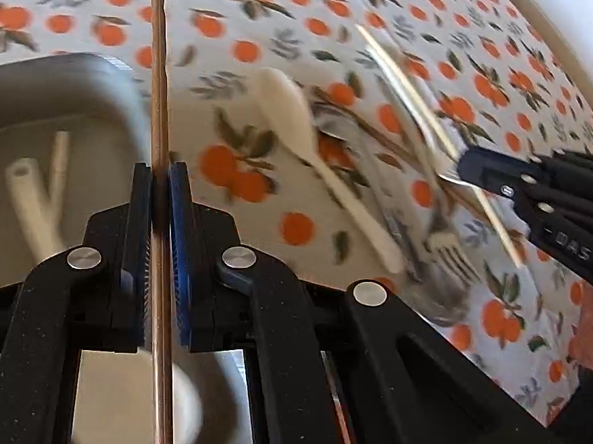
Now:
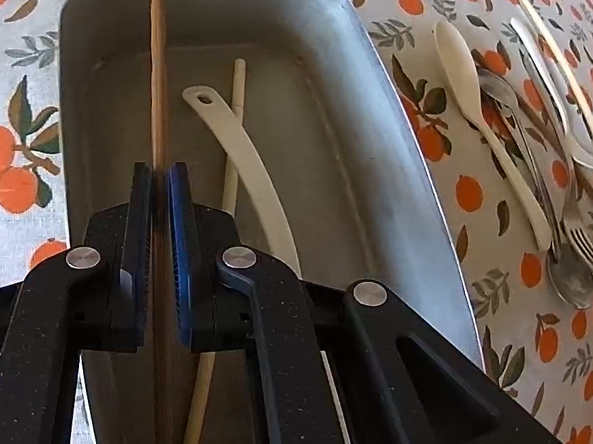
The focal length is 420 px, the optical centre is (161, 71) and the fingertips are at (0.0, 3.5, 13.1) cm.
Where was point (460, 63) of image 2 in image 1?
[287, 106]
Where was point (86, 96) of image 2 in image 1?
out of view
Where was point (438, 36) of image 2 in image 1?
[262, 84]
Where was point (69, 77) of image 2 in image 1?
out of view
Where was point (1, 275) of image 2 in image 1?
out of view
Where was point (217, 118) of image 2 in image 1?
[24, 189]
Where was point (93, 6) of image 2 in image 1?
out of view
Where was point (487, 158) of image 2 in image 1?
[321, 192]
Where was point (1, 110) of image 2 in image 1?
out of view
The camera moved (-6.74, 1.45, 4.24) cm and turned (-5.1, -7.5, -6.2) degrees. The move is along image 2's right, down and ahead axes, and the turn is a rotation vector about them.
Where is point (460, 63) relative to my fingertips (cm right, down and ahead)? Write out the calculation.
Same point in image 1: (287, 106)
Lens distortion: too large to triangulate
Depth by eye: about 20.6 cm
Right of the camera: about 18.0 cm
Down from the camera: about -0.5 cm
Offset = (right, down, depth) - fingertips = (18.0, -0.5, 20.6) - (0.0, 3.5, 13.1) = (18.0, -4.0, 7.5) cm
If I closed now, would that point be between the fingertips? no
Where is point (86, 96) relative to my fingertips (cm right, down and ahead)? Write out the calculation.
Same point in image 1: out of view, so can't triangulate
Depth by eye: about 18.9 cm
Right of the camera = (x - centre x) * depth / focal length = (86 - 161) * 18.9 / 420 = -3.4 cm
Down from the camera = (y - centre y) * depth / focal length = (96 - 71) * 18.9 / 420 = 1.1 cm
Offset = (right, down, depth) - fingertips = (-3.4, 1.1, 18.9) - (0.0, 3.5, 13.1) = (-3.4, -2.4, 5.8) cm
If I closed now, would that point be between the fingertips? no
